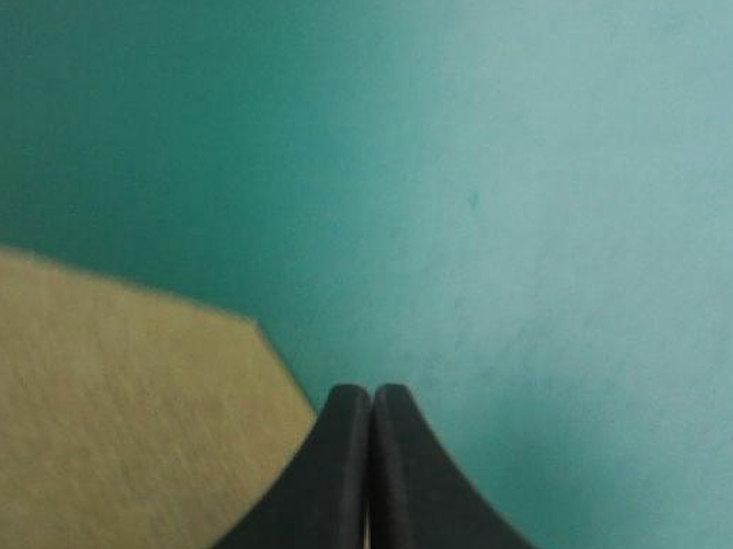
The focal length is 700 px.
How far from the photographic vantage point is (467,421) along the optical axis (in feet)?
0.810

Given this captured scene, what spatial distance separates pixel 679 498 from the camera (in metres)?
0.228

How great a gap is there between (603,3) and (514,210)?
8.8cm

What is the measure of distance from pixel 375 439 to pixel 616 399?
0.160 m

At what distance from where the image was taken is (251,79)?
293 millimetres

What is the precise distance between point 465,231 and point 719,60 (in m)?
0.109

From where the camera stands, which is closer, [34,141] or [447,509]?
[447,509]

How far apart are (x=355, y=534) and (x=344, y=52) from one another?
239 mm

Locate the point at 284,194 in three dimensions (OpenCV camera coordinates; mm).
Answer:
(-33, -32, 279)

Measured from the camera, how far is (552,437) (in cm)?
23.9

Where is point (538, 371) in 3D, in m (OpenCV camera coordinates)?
(0.059, 0.033, 0.245)

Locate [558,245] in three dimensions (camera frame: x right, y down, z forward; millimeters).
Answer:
(68, -10, 251)

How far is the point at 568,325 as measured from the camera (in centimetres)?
24.5

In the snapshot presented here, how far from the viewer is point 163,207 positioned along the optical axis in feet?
0.950

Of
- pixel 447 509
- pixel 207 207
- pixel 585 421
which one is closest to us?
pixel 447 509

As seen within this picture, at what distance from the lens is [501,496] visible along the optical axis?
24.0cm

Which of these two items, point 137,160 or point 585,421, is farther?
point 137,160

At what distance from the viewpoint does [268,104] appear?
0.289 m

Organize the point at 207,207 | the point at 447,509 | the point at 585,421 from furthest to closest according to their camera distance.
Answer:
the point at 207,207
the point at 585,421
the point at 447,509

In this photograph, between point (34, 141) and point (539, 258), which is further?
point (34, 141)

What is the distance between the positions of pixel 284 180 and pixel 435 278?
73 mm

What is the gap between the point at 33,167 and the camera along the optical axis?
0.307 metres

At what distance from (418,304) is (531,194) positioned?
0.189ft
